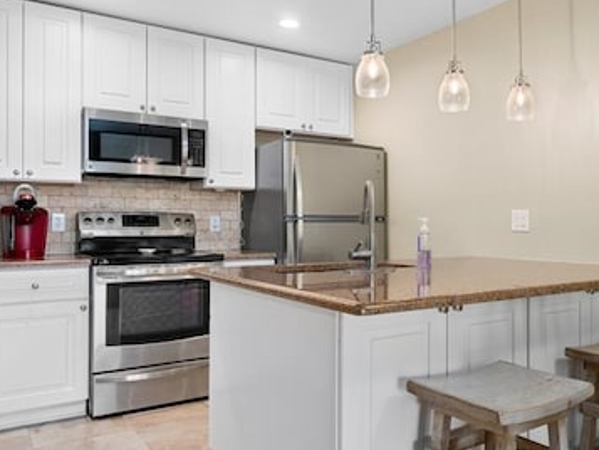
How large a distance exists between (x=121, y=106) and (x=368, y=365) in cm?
275

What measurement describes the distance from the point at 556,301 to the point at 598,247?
727 millimetres

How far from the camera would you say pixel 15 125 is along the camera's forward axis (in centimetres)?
349

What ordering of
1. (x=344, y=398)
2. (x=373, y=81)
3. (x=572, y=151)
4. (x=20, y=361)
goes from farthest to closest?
(x=20, y=361) → (x=572, y=151) → (x=373, y=81) → (x=344, y=398)

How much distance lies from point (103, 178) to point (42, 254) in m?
0.61

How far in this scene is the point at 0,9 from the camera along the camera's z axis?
3427mm

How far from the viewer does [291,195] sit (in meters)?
3.84

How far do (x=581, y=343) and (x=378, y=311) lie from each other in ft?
4.21

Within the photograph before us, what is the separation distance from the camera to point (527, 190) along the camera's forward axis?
3.01 m

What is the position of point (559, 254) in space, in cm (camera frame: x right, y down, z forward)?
(140, 16, 282)

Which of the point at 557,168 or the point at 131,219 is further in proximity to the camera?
the point at 131,219

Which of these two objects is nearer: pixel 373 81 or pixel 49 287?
pixel 373 81

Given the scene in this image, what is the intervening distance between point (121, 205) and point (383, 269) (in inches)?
88.2

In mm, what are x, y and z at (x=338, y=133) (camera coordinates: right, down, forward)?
(332, -751, 4528)

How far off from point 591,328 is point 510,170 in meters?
1.18

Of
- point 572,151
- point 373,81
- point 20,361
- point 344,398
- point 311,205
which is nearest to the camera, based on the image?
point 344,398

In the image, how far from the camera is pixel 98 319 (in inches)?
134

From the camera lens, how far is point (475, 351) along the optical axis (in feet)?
6.15

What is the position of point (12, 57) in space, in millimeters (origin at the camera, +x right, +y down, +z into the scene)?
(-1634, -970, 3462)

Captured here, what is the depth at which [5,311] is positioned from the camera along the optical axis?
10.7 ft

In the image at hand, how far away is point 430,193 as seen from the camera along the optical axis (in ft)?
12.5

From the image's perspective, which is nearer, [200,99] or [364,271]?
[364,271]

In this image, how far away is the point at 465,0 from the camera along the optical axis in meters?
3.19
